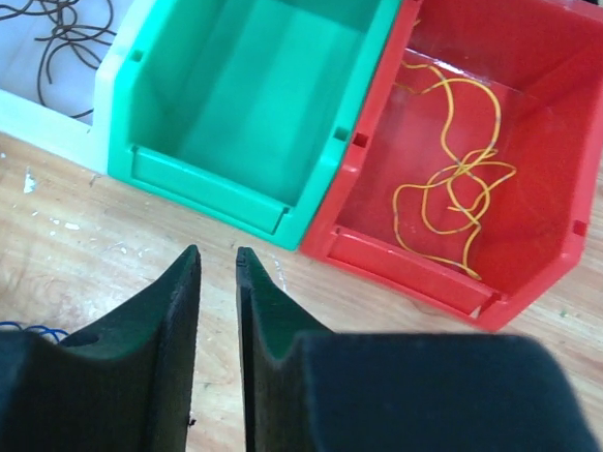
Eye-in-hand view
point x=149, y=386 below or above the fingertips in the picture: below
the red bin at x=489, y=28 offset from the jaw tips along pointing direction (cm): 17.2
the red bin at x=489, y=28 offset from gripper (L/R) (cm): 15.8 to the right
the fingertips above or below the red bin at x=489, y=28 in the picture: below
